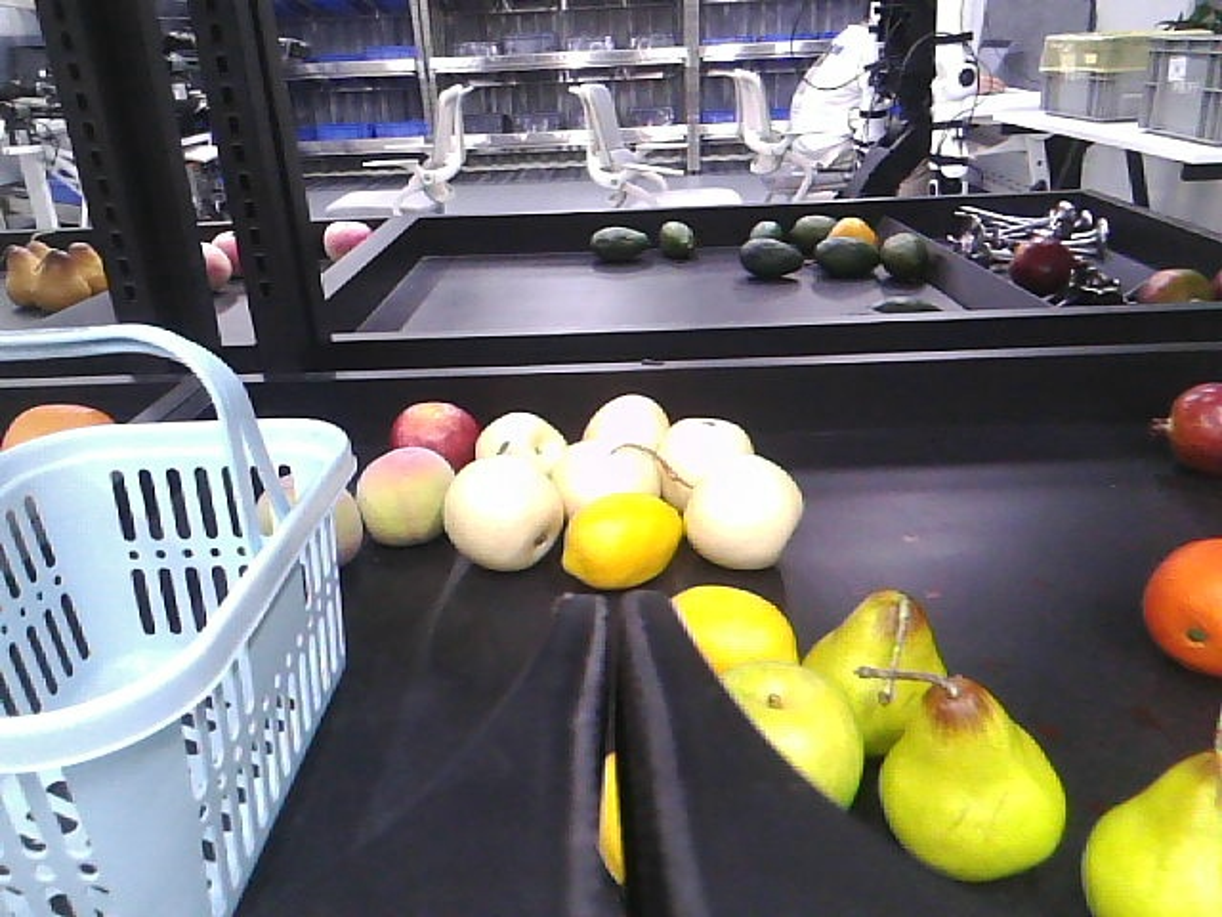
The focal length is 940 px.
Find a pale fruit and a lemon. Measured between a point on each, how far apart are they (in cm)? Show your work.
Pale fruit: pixel (503, 505), depth ≈ 65.0 cm
Lemon: pixel (621, 539), depth ≈ 62.7 cm
Offset in the image plane ≈ 8.4 cm
Depth offset = 65.0 - 62.7 = 2.3 cm
Distance = √(offset in the image plane² + depth offset²) = √(8.4² + 2.3²) = 8.7 cm
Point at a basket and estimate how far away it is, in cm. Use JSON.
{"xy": [172, 635], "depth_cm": 59.3}
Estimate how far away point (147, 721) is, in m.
0.321
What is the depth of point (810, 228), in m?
1.521
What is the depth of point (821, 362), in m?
0.864
